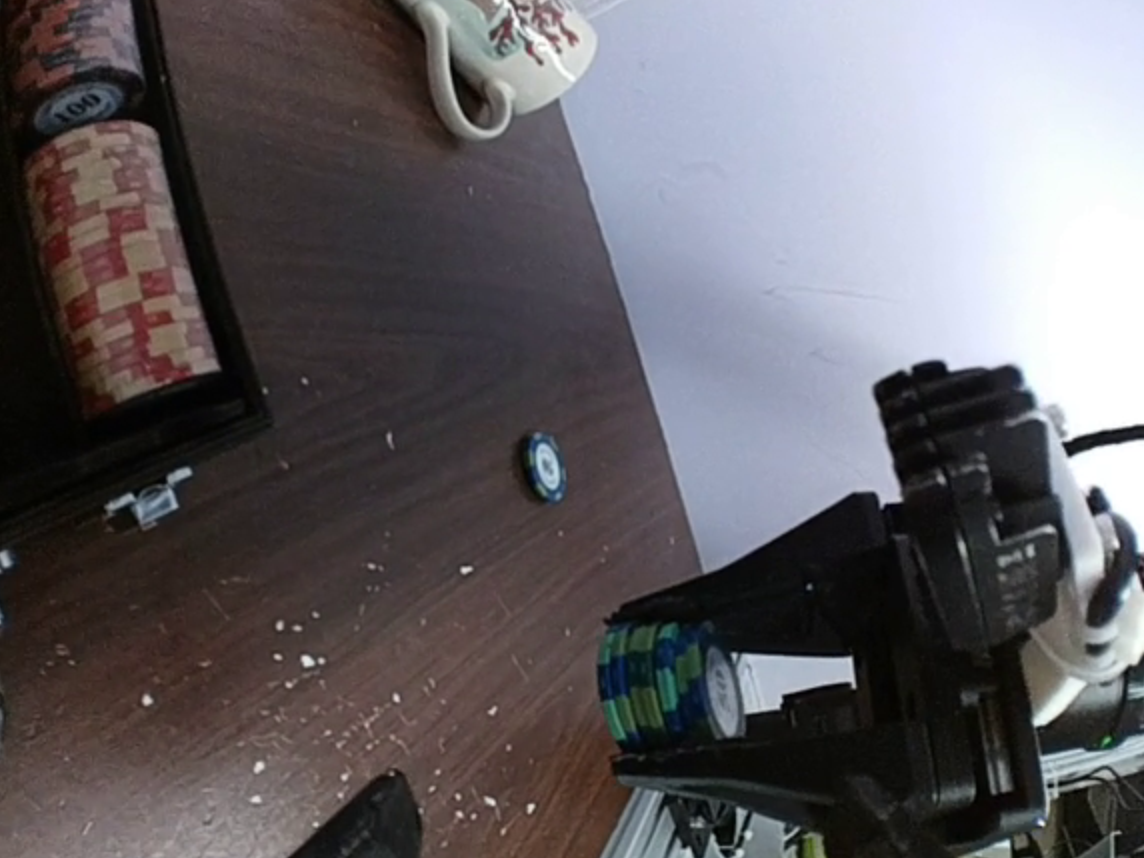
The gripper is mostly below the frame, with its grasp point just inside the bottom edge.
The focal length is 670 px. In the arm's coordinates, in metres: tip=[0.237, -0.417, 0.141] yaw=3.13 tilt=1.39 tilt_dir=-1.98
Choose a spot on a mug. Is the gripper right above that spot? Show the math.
Mug: at (501, 27)
Spot straight below the gripper: (173, 803)
Gap right in the image ≈ -0.051 m (as if seen from straight overhead; perspective puts the point's pixel right of the landing spot)
Gap up in the image ≈ 0.402 m
Image right, in the arm's axes = (cos(yaw), sin(yaw)) = (cos(3.13), sin(3.13)) = (-1.000, 0.012)
Image up, in the arm's axes = (-sin(yaw), cos(yaw)) = (-0.012, -1.000)
Move = gap right * image right + gap up * image up = -0.051 * (-1.000, 0.012) + 0.402 * (-0.012, -1.000) = (0.046, -0.403) m
New position = tip + move = (0.237, -0.417) + (0.046, -0.403) = (0.283, -0.820) m
Length of the move = sqrt(0.046^2 + (-0.403)^2) = 0.406 m
Lined up (within 0.02 m)? 0.406 >= 0.02, so no
